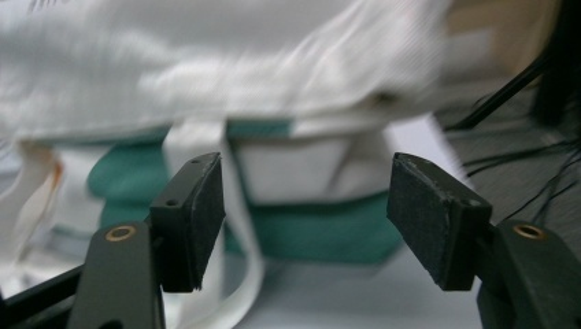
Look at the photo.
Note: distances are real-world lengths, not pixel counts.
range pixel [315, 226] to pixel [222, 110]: 10 centimeters
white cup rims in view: no
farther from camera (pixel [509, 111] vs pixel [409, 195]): pixel [509, 111]
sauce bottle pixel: not in frame
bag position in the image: [206, 76]
